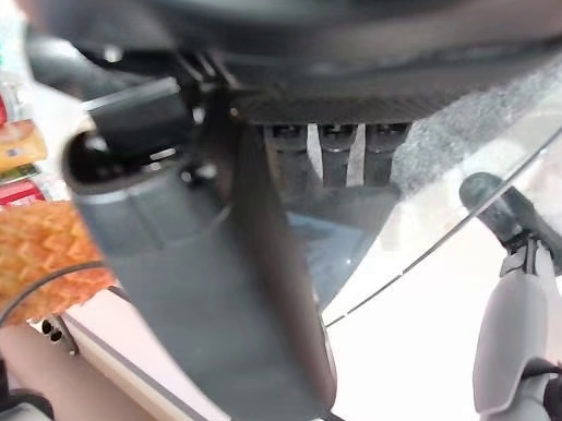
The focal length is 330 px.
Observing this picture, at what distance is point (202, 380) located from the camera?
75mm

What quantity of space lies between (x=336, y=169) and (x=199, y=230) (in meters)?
0.12

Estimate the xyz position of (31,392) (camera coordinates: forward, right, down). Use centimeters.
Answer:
(21.6, -15.7, 11.4)

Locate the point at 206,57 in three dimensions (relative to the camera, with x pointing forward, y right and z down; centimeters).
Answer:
(4.8, -1.0, -2.2)

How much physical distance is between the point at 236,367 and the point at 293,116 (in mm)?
57

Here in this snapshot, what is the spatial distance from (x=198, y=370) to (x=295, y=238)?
3.7cm

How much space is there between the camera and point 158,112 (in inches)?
2.05

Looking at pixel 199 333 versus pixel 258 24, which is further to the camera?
pixel 199 333

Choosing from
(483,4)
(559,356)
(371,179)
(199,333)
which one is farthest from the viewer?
(559,356)

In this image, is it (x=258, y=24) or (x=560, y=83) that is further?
(x=560, y=83)

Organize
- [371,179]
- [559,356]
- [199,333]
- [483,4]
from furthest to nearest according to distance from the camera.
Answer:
[559,356] → [371,179] → [199,333] → [483,4]

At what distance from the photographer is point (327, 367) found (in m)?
0.09

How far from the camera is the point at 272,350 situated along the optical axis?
2.81 inches

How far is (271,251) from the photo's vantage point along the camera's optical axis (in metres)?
0.07

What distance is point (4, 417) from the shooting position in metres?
0.18

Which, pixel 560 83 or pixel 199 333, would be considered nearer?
pixel 199 333

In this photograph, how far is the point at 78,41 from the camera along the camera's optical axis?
47 millimetres

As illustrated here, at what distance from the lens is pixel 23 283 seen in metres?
0.22

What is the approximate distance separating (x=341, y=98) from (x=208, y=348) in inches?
2.19

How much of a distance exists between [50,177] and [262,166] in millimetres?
500

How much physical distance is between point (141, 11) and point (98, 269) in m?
0.25

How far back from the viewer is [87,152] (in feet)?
0.18

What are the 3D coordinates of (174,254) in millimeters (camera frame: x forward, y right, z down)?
(54, -17, 7)
